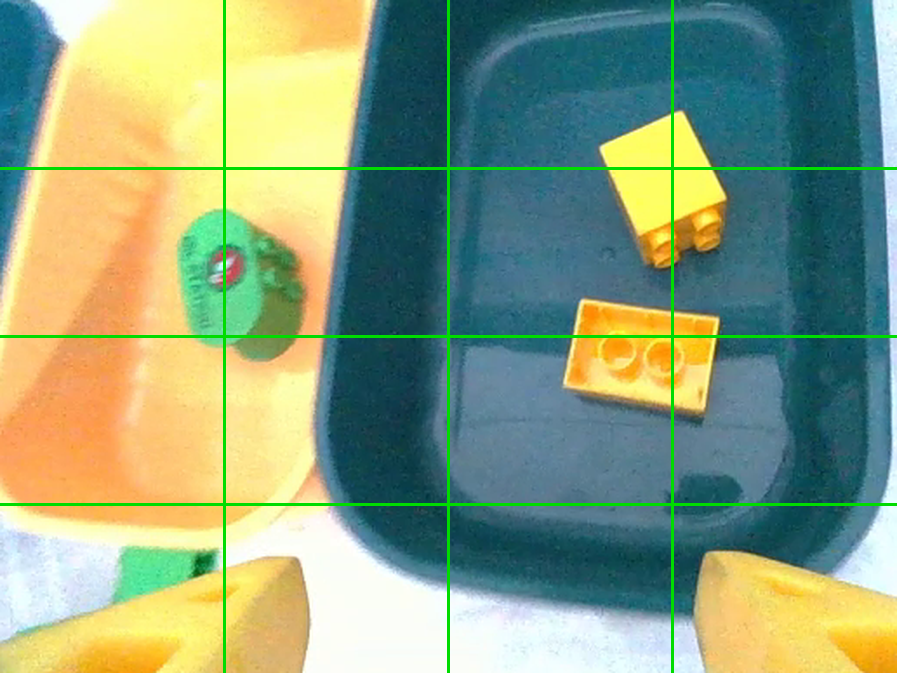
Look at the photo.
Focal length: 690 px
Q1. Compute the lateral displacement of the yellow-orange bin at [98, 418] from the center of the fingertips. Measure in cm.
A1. 18 cm left

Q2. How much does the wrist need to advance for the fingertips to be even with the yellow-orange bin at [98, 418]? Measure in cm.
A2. 19 cm

